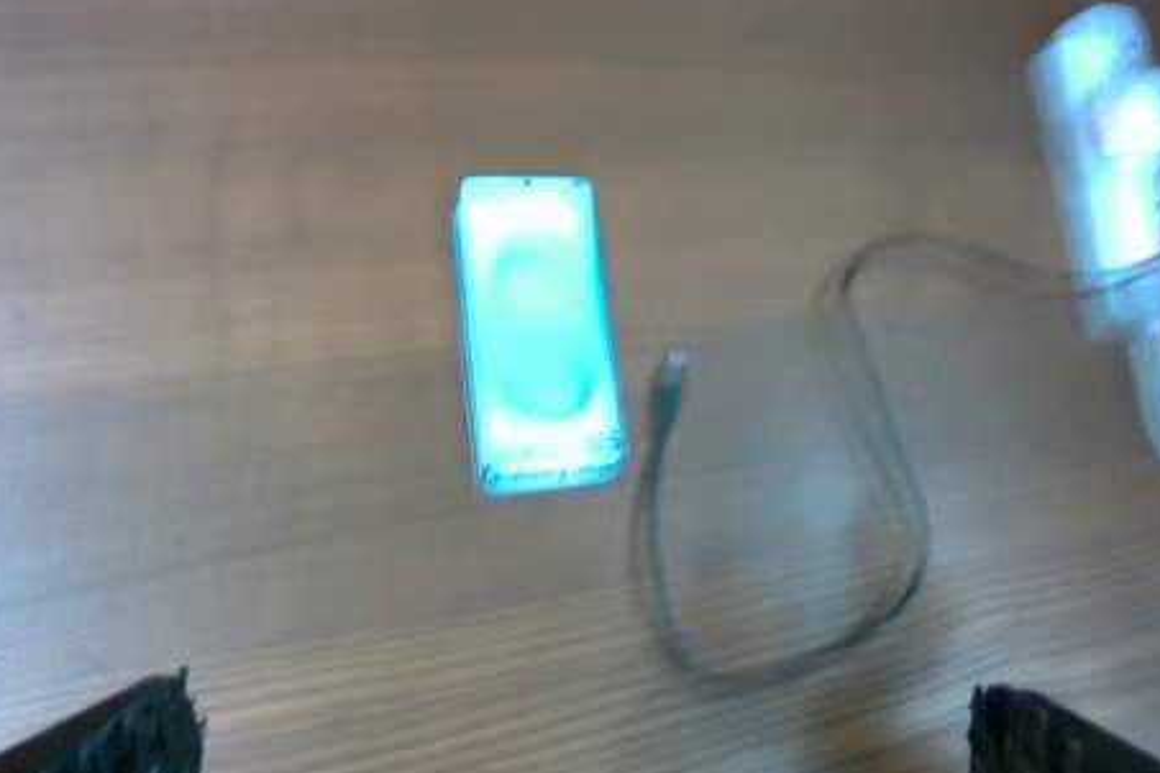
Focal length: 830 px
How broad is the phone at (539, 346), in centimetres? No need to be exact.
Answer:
7cm.
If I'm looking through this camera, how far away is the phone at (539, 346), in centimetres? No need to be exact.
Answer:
40cm.
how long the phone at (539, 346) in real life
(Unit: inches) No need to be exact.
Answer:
6in.
